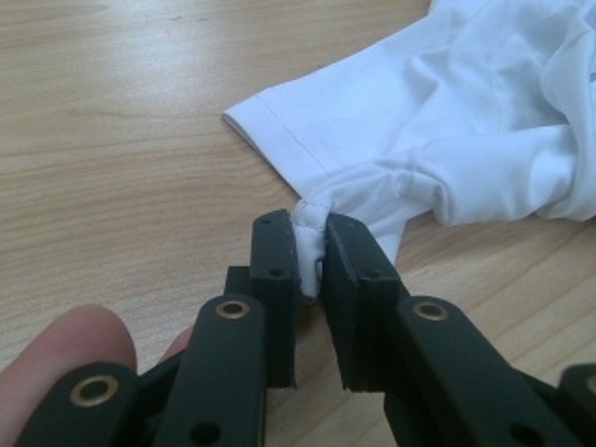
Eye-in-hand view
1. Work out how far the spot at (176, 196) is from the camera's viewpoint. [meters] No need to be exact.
0.12 m, roughly.
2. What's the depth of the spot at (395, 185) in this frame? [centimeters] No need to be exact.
Depth: 11 cm.
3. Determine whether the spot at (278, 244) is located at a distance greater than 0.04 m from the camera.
yes
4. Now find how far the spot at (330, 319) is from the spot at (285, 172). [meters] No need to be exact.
I get 0.06 m.
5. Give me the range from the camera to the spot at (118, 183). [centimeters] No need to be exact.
Looks like 12 cm.
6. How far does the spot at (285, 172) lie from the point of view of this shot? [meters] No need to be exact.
Looks like 0.13 m.
